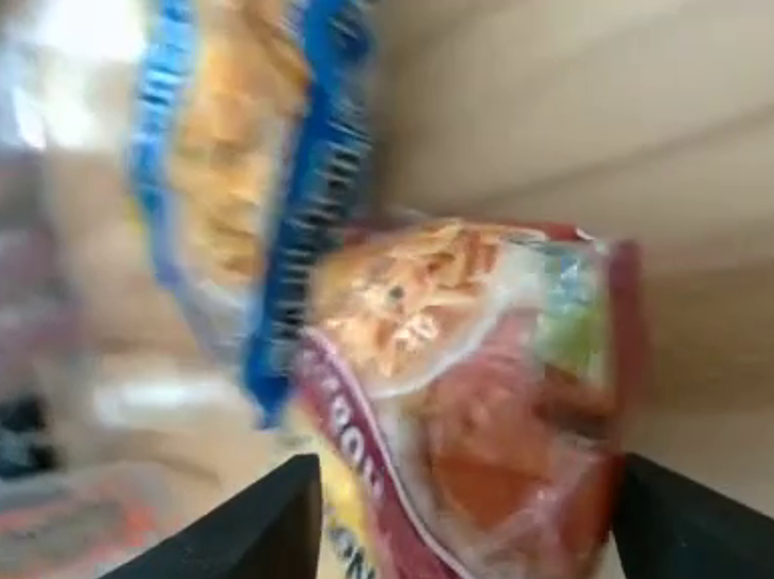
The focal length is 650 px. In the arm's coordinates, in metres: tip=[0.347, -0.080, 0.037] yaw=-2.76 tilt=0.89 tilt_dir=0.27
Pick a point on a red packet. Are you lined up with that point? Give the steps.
Red packet: pixel (467, 453)
Going straight down, the gripper lands at: (473, 476)
Error right in the image ≈ 0.004 m
Error up in the image ≈ 0.007 m
Image right, in the arm's axes = (cos(yaw), sin(yaw)) = (cos(-2.76), sin(-2.76)) = (-0.928, -0.372)
Image up, in the arm's axes = (-sin(yaw), cos(yaw)) = (0.372, -0.928)
Move = error right · image right + error up · image up = 0.004 · (-0.928, -0.372) + 0.007 · (0.372, -0.928) = (-0.001, -0.008) m
Goal = tip + move = (0.347, -0.080) + (-0.001, -0.008) = (0.346, -0.088) m
Distance to move = √((-0.001)² + (-0.008)²) = 0.008 m
Lined up (within 0.02 m)? 0.008 < 0.02, so yes
